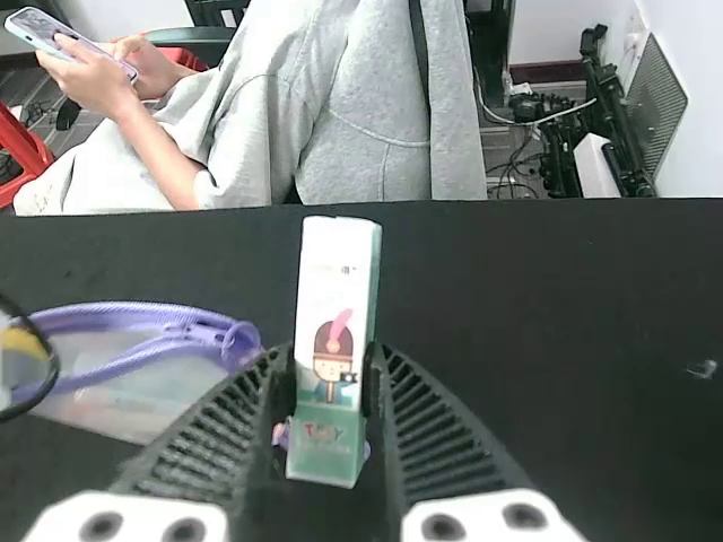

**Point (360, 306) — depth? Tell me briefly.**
5.2 inches from the camera.

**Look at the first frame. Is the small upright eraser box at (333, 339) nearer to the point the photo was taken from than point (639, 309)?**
Yes

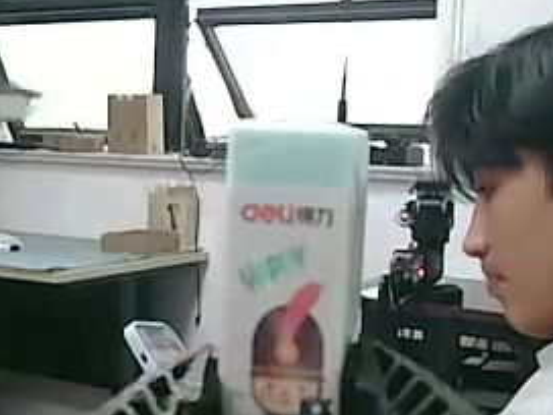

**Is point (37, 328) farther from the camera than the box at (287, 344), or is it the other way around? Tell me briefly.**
point (37, 328)

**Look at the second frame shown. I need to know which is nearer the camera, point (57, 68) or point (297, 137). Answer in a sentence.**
Point (297, 137) is closer to the camera.

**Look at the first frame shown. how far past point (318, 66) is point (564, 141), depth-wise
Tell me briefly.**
Close to 39.1 inches.

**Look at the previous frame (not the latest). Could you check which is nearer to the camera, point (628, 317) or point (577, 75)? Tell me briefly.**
point (628, 317)

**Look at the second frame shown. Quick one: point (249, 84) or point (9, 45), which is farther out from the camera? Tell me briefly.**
Point (9, 45), by depth.

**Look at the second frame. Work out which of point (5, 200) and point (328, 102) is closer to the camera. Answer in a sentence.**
Point (328, 102) is closer to the camera.

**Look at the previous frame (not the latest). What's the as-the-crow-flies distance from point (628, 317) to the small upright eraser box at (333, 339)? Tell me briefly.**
~14.4 inches

